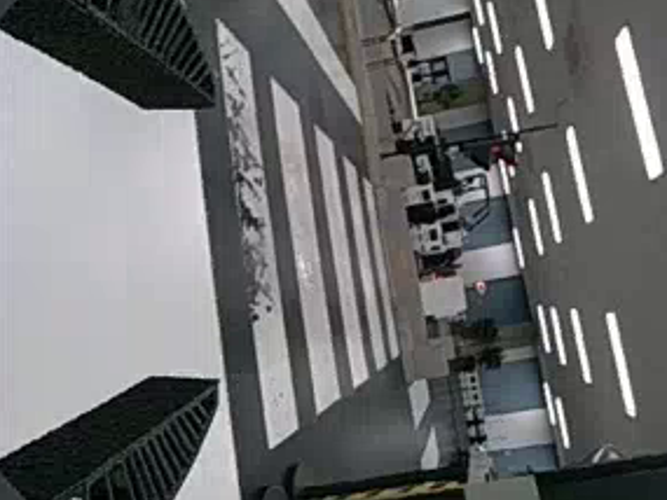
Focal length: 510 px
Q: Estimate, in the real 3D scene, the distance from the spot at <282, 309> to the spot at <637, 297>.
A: 3.83 m
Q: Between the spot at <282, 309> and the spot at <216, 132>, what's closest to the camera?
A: the spot at <216, 132>
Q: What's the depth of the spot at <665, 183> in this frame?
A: 3.63 m
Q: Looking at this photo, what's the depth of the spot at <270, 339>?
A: 2.73 m
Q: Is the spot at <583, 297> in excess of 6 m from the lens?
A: yes
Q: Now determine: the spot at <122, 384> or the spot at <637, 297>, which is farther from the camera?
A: the spot at <637, 297>
